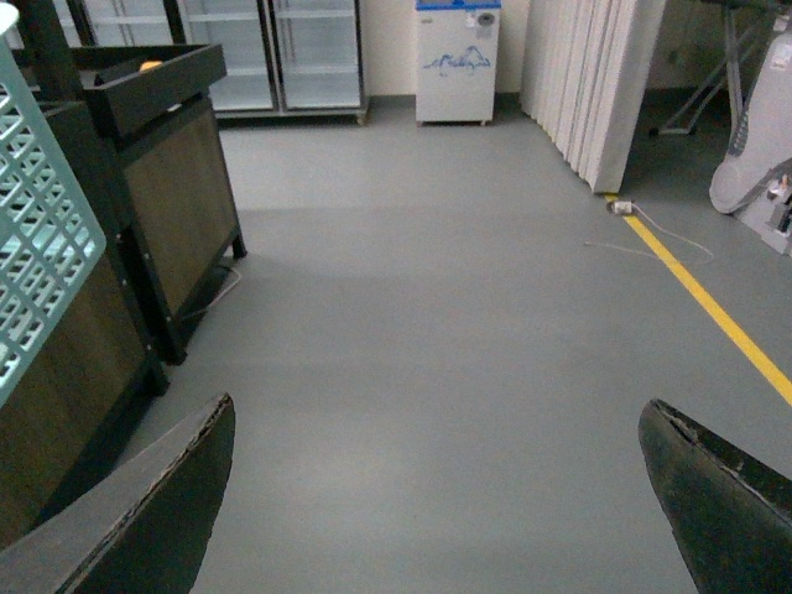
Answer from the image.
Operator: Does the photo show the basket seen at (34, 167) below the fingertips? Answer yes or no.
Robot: No.
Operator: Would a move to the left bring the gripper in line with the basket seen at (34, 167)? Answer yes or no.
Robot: Yes.
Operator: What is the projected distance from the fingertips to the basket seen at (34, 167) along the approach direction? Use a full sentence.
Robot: The basket seen at (34, 167) lies ahead of the gripper tips, along the gripper axis, by 32.0 cm.
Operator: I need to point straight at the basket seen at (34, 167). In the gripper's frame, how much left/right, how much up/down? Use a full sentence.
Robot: Move the gripper 30.2 cm to the left and 3.3 cm down.
